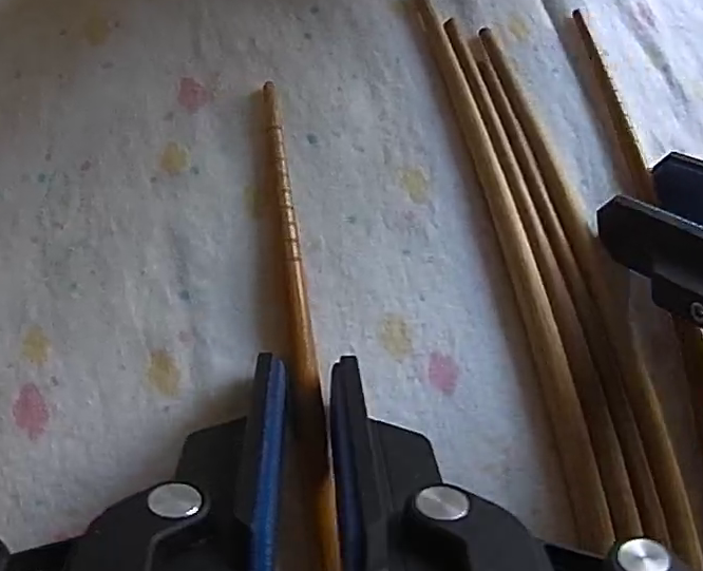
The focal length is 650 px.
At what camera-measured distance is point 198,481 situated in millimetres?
86

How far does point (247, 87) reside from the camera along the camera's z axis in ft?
0.481

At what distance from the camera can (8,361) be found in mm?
121

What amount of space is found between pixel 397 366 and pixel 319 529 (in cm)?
3.8

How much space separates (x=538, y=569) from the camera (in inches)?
2.64

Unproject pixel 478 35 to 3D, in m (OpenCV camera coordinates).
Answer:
(0.035, -0.067, 0.164)

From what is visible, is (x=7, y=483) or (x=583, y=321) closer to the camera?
(x=7, y=483)

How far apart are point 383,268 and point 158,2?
0.087 metres

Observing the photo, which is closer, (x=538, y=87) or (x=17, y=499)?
(x=17, y=499)

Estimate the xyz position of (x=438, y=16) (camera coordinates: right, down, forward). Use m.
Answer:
(0.024, -0.071, 0.163)

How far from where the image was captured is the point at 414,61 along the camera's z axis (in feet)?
0.516

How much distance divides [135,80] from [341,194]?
2.19 inches

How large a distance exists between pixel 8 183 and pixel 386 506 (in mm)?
107

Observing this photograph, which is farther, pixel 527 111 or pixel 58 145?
pixel 527 111

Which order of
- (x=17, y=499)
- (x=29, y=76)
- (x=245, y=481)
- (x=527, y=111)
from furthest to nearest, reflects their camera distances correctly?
(x=527, y=111)
(x=29, y=76)
(x=17, y=499)
(x=245, y=481)

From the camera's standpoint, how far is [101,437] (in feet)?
0.401

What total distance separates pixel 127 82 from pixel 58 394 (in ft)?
0.239

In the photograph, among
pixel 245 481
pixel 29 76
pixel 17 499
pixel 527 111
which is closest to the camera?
pixel 245 481

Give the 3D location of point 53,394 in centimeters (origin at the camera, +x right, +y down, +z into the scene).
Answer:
(-6.0, 2.3, 12.2)

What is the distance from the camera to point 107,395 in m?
0.124

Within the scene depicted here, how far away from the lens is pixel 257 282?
13.6cm

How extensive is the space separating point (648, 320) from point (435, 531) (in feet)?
0.343

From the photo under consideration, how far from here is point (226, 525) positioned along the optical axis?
0.255 feet
